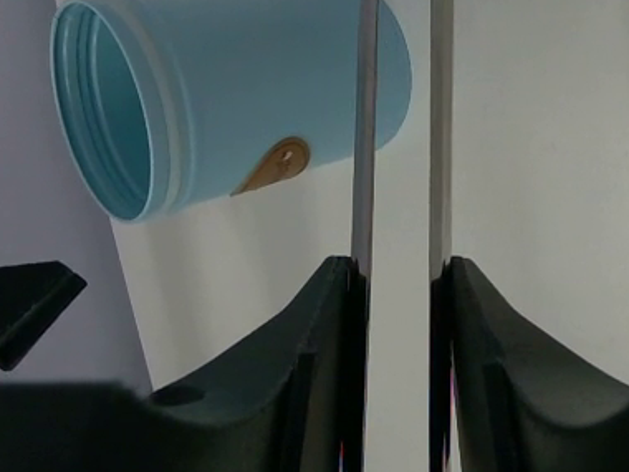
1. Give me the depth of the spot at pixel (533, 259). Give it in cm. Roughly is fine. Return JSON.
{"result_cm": 33}
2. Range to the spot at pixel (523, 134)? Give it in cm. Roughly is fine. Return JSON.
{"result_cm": 31}
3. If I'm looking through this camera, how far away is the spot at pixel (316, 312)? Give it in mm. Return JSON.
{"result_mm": 109}
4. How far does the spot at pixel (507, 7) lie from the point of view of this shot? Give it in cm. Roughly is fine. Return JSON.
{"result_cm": 29}
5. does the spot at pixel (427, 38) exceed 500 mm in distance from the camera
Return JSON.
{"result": false}
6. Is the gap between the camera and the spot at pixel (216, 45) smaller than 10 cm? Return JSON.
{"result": false}
